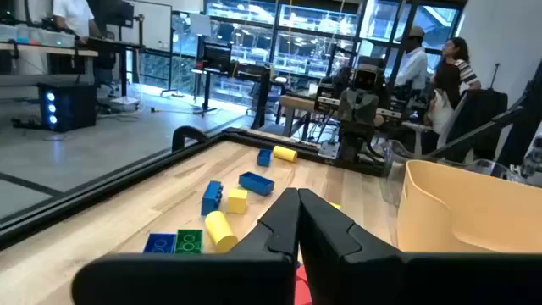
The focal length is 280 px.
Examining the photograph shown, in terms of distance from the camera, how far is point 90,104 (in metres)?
2.997

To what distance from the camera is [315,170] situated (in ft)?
1.908

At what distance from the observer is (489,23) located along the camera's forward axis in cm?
262.7

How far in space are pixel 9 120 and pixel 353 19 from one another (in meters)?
3.730

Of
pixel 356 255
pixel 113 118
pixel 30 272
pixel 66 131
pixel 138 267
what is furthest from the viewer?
pixel 113 118

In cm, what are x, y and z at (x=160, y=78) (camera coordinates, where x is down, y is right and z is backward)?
(-108.2, -159.5, -385.9)

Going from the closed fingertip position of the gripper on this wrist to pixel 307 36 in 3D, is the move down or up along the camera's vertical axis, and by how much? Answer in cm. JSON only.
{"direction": "up", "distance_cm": 136.6}

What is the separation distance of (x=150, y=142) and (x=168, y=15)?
180.2cm

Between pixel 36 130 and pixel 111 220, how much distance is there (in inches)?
125.32

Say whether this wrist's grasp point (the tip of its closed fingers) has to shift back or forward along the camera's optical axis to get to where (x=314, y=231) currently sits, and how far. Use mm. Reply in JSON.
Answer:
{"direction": "back", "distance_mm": 33}

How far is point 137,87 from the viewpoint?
3941 mm

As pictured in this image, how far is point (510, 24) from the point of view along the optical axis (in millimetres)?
2460

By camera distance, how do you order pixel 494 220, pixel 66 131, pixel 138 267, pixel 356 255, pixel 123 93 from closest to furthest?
pixel 138 267
pixel 356 255
pixel 494 220
pixel 66 131
pixel 123 93

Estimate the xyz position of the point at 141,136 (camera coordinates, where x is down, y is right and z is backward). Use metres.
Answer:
(-0.192, -1.394, -2.897)

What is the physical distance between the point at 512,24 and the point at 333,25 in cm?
161.1

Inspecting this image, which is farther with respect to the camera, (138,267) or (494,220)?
(494,220)

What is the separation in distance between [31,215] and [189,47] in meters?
3.667

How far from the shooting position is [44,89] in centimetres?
265.9

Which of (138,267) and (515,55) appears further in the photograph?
(515,55)

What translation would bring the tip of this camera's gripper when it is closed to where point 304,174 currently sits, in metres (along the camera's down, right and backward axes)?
(0.021, 0.052, -0.441)

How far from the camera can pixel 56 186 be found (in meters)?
1.837

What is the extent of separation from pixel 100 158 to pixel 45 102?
41.04 inches

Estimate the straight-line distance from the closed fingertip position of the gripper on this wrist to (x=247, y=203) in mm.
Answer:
321

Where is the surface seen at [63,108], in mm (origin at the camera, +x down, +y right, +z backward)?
(-473, -2111, -2734)

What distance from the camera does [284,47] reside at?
3217 millimetres

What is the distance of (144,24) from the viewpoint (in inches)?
140.16

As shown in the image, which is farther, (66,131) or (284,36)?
(284,36)
